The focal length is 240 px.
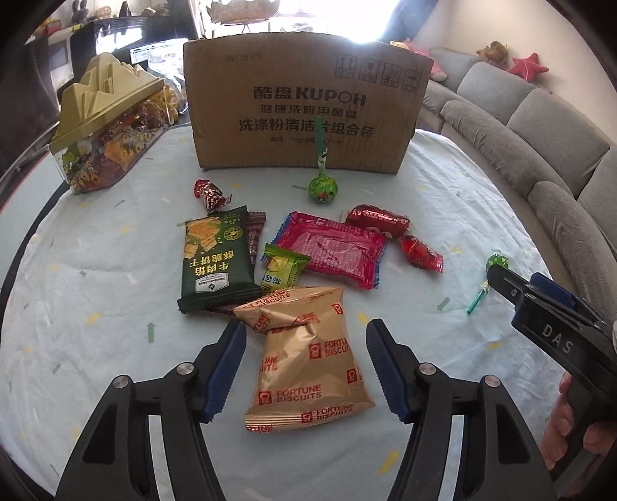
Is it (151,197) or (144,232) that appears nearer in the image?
(144,232)

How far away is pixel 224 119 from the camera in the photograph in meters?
0.190

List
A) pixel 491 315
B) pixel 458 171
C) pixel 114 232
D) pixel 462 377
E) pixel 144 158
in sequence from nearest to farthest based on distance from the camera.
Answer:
1. pixel 462 377
2. pixel 491 315
3. pixel 114 232
4. pixel 144 158
5. pixel 458 171

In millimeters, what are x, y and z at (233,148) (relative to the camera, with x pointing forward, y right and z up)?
(220, -75, 118)

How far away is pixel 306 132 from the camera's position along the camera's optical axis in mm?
210

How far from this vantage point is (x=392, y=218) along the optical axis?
7.02 inches

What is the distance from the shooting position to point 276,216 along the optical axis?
0.199 meters

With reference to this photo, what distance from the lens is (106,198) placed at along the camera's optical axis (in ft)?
0.682

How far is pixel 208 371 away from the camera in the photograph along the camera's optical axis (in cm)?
7.4

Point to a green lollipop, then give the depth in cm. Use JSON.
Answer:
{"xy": [323, 189], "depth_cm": 19.9}

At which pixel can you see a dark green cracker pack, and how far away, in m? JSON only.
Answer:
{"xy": [216, 258], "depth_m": 0.144}

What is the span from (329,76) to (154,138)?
30.1 centimetres

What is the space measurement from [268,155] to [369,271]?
0.533 ft

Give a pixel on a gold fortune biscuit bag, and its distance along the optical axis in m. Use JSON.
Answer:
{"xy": [308, 358], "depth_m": 0.103}

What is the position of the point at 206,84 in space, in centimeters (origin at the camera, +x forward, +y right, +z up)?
(15.5, -8.9, 16.0)

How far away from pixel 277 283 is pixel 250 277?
0.058 feet

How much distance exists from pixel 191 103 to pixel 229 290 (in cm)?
18.3

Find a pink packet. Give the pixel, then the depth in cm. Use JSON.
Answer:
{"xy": [331, 250], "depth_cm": 16.2}

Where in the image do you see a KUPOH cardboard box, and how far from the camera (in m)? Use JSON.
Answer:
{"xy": [304, 108], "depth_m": 0.187}

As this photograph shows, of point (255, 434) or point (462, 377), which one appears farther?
point (462, 377)

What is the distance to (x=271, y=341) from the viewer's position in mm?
111

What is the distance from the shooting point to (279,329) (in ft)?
0.374

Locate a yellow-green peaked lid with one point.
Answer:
(103, 96)
